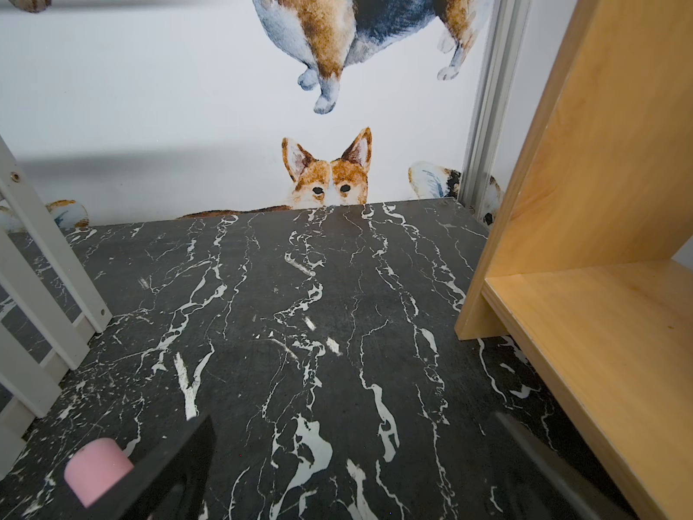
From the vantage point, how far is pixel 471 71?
0.440 meters

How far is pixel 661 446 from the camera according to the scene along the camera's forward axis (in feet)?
0.389

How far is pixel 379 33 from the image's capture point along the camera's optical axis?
1.327 ft

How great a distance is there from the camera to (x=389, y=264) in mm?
353

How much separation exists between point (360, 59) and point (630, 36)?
36.1cm

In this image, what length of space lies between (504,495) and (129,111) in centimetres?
54.9

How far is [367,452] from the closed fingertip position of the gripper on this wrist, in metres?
0.117

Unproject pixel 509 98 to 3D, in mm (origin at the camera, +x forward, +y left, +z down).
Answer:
(427, -239, -221)

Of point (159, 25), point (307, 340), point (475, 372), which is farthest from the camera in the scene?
point (159, 25)

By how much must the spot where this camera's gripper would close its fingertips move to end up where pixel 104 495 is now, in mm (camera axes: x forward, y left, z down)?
(-36, 55, -8)

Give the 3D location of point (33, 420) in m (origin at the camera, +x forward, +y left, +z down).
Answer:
(0.213, 0.228, 0.109)

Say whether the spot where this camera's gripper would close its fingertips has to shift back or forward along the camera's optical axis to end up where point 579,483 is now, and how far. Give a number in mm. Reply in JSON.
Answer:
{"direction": "back", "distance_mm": 32}

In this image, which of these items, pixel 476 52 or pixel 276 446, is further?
pixel 476 52

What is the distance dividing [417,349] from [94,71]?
20.22 inches

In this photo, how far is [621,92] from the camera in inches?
5.28

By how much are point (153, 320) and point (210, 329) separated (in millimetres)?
64

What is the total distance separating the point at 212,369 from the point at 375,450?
146mm

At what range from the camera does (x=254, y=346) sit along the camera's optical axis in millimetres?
261

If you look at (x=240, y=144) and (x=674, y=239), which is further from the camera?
(x=240, y=144)

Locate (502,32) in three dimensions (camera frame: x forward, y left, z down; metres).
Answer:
(0.399, -0.214, -0.291)

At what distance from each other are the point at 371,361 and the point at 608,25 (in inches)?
8.94

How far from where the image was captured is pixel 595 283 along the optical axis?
19.9 centimetres

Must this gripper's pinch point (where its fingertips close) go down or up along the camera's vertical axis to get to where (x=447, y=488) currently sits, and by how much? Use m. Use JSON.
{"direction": "down", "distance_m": 0.075}

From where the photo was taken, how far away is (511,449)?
0.082 meters

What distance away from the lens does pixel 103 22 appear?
1.200 ft

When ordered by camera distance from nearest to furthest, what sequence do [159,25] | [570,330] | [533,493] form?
[533,493] → [570,330] → [159,25]
